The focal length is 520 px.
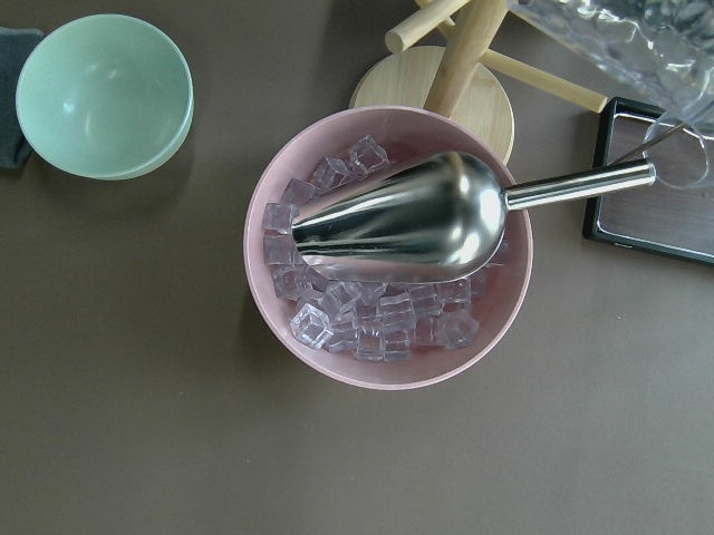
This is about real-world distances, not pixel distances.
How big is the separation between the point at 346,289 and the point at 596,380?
0.778ft

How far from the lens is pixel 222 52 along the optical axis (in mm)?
467

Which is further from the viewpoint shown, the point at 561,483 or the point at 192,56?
the point at 192,56

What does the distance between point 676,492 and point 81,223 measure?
55.5 centimetres

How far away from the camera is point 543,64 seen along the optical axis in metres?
0.487

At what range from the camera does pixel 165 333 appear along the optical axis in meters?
0.431

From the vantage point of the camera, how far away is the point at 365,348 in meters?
0.388

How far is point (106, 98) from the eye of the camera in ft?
1.440

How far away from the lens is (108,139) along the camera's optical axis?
0.436 meters

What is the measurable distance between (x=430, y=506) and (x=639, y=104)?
15.86 inches

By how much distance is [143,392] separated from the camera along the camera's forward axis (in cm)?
42.3

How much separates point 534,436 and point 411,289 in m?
0.174

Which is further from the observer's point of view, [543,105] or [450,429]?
[543,105]

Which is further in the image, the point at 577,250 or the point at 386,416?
the point at 577,250

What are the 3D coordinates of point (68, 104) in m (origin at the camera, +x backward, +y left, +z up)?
(-0.426, 0.240, 0.134)

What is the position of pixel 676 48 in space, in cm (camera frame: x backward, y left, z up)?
(-21.0, -13.0, 8.9)

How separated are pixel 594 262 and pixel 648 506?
0.690 ft

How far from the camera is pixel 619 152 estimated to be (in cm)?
46.9

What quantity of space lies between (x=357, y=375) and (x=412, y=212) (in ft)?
0.384

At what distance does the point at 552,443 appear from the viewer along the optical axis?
0.435 meters

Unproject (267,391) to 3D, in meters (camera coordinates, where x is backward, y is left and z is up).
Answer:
(-0.429, 0.076, -0.105)
